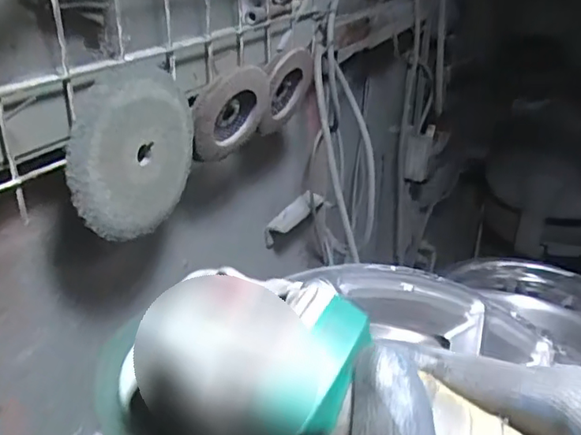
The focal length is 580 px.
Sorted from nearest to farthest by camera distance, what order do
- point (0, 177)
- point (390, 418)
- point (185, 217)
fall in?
point (390, 418) → point (0, 177) → point (185, 217)

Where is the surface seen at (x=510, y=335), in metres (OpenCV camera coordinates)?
(0.183, 0.098, 0.488)

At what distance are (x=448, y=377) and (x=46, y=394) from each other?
37.5 centimetres

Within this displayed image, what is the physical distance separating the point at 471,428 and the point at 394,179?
1.15 m

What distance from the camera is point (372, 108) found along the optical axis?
1211mm

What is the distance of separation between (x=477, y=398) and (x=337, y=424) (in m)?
0.06

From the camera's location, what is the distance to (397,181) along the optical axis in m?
1.34

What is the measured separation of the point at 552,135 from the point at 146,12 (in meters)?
1.57

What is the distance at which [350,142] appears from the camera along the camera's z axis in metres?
0.81

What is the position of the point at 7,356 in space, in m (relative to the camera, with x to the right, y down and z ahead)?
(-0.214, 0.105, 0.442)

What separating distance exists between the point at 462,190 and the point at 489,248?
26.1cm

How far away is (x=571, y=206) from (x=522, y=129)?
34.3cm

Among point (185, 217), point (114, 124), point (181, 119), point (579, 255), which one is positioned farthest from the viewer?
point (579, 255)

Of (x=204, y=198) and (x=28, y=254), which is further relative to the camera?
(x=204, y=198)

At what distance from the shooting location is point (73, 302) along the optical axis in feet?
1.61

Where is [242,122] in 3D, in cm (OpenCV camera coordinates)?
(-4.4, -8.7, 53.7)

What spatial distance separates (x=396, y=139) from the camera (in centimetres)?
128.1

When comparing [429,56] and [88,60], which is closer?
[88,60]

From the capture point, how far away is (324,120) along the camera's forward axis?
0.66 meters

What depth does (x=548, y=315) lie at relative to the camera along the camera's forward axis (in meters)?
1.07

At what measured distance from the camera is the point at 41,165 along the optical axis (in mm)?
371

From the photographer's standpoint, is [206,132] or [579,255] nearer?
[206,132]

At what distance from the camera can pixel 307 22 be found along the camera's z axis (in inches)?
25.53
